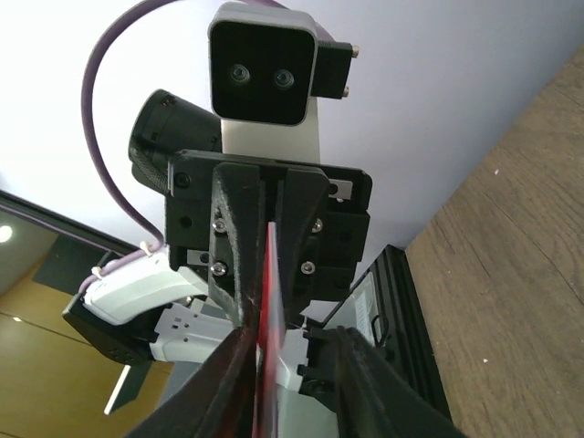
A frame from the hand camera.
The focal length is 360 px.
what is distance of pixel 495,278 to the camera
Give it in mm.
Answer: 418 millimeters
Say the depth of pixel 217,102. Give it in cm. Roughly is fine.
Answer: 15 centimeters
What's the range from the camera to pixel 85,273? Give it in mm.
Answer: 867 millimeters
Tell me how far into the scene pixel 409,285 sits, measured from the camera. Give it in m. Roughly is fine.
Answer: 0.59 meters
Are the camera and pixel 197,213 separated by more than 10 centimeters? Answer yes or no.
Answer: Yes
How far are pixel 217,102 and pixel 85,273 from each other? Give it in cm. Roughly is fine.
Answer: 88 centimeters
